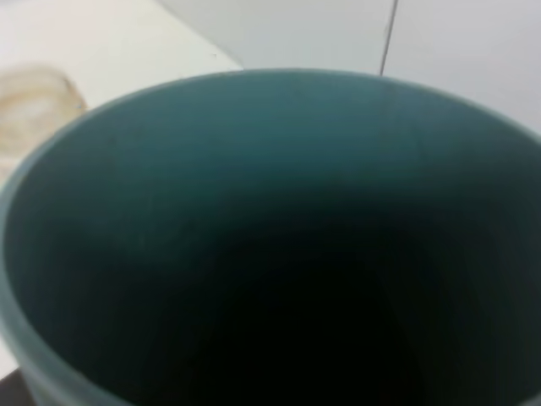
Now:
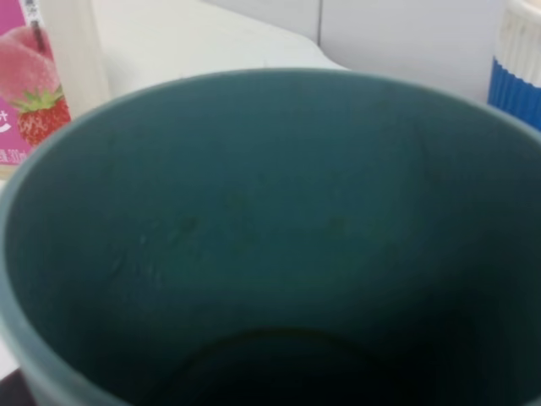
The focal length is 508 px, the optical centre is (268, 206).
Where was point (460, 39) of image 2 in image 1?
out of view
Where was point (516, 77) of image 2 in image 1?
out of view
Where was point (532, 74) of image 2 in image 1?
out of view
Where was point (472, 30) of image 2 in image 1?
out of view
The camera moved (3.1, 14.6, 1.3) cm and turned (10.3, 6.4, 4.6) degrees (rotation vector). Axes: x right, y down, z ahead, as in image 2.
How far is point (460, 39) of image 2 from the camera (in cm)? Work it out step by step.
Same point in image 1: out of view, so can't triangulate
Estimated depth ≈ 30.7 cm
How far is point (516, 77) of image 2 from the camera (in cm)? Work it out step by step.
Same point in image 1: out of view, so can't triangulate
Estimated depth ≈ 17.4 cm
